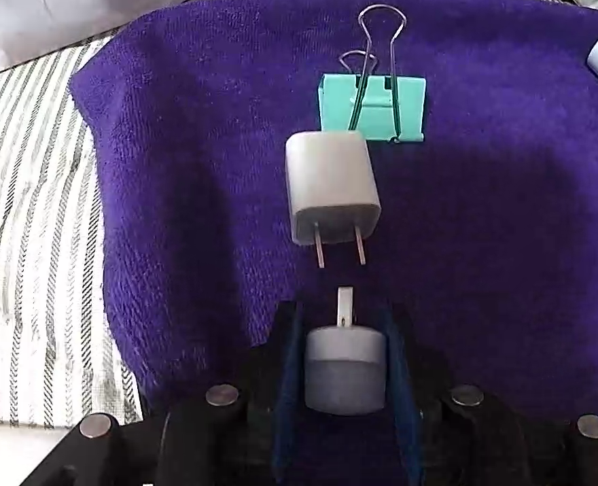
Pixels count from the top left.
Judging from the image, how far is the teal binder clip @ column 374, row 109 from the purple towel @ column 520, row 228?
7.3 centimeters
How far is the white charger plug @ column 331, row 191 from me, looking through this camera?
12.0 centimeters
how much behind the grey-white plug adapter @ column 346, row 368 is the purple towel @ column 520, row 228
4.3 centimeters
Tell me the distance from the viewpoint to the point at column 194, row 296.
11.4 centimeters
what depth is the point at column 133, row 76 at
13.2 centimeters
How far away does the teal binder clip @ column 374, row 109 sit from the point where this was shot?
15.1 centimeters
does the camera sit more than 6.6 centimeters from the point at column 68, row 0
yes
